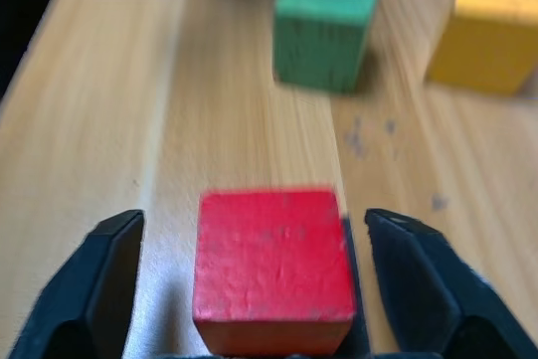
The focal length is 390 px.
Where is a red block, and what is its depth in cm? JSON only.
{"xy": [273, 292], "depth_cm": 9.8}
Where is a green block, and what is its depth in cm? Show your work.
Location: (324, 7)
Edge pixels: (275, 14), (367, 33)
Span in the image = √((367 - 275)² + (33 - 14)²) = 94 px
True span ≈ 4.1 cm
Depth = focal length × true span / span in the image = 390 × 4.1 / 94 = 17.0 cm
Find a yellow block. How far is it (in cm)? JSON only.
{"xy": [485, 54], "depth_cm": 16.7}
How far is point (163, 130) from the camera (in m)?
0.19
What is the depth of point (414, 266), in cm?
9.4
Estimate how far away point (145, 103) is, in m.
0.20
